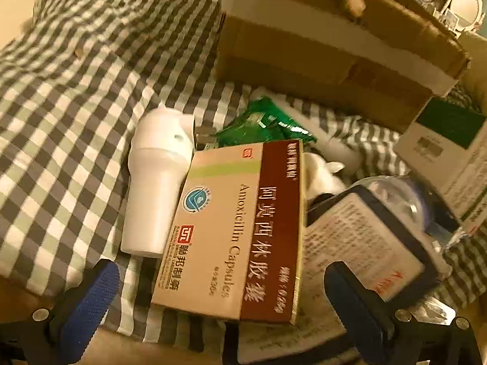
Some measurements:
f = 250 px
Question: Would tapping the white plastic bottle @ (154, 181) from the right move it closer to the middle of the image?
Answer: No.

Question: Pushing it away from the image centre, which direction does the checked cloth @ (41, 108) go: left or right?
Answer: Left.

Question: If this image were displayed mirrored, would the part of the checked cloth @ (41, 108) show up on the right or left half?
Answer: Right.

